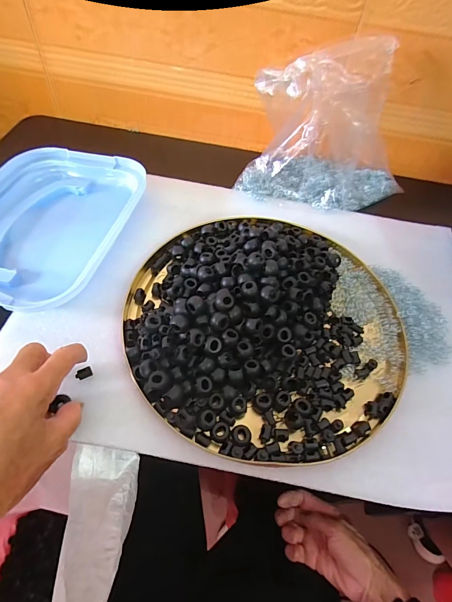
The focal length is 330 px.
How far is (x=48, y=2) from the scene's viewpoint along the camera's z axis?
1.460 ft

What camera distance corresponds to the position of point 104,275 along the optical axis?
38.2cm

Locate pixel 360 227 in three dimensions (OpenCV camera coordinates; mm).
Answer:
(190, -104, 466)

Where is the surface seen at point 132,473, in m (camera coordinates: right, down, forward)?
(-0.120, 0.221, 0.422)

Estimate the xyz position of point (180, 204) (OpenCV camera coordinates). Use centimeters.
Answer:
(-6.4, -13.5, 46.1)

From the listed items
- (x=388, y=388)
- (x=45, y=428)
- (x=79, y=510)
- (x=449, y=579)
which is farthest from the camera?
(x=449, y=579)

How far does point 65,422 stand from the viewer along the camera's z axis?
9.85 inches

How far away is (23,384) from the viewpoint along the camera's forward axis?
8.79 inches

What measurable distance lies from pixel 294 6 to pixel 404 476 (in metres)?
0.542

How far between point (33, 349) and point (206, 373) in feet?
0.476

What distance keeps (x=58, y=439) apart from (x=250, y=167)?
0.421 m

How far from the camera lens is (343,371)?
1.098 feet

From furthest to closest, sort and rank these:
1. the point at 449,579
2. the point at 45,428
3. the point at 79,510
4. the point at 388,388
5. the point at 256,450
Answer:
the point at 449,579 > the point at 79,510 > the point at 388,388 > the point at 256,450 > the point at 45,428

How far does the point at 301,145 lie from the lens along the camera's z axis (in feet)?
1.447

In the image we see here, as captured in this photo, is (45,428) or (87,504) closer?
(45,428)

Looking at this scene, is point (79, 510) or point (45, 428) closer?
point (45, 428)

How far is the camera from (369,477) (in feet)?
0.946

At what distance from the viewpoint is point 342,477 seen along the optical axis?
0.287 metres

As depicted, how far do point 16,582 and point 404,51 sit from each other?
1185 mm

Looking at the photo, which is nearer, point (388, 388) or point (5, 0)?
point (388, 388)

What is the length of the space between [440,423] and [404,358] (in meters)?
0.067

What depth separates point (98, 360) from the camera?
0.325m

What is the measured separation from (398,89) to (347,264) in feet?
0.899
